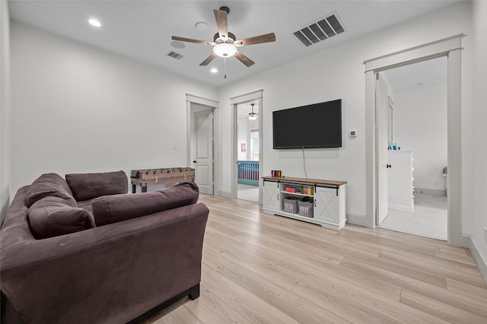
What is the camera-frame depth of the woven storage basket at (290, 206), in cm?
368.4
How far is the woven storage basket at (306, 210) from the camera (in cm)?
347.9
